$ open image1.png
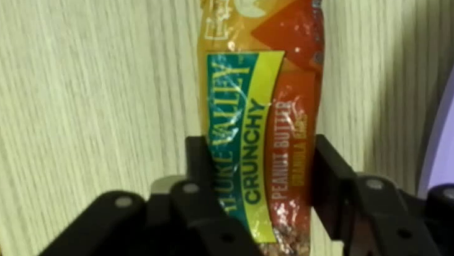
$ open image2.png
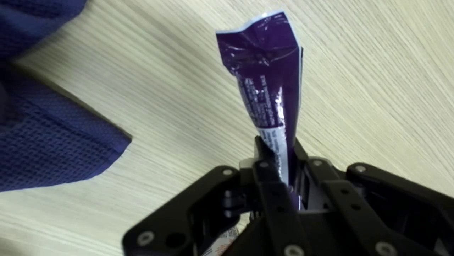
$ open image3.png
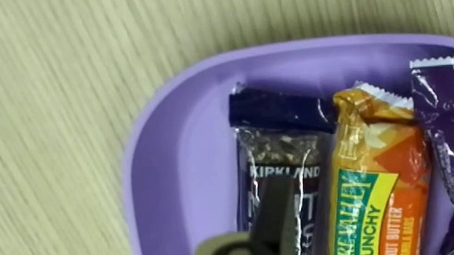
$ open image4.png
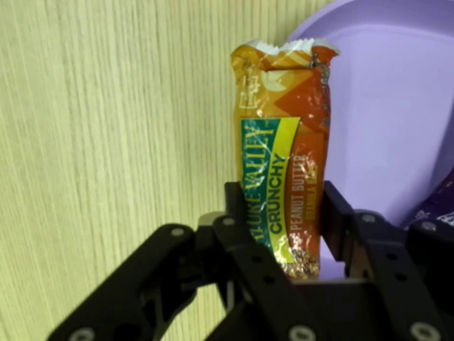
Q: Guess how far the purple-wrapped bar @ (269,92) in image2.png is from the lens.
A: The depth at the purple-wrapped bar @ (269,92) in image2.png is 135 millimeters.
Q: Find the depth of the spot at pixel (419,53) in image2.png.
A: Looking through the camera, the spot at pixel (419,53) in image2.png is about 289 millimeters away.
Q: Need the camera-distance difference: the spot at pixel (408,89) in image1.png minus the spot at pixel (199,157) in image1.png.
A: Taking the spot at pixel (199,157) in image1.png as the reference, the spot at pixel (408,89) in image1.png is farther away by 69 millimeters.
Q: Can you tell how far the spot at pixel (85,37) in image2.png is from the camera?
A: The distance from the camera to the spot at pixel (85,37) in image2.png comes out to 200 millimeters.
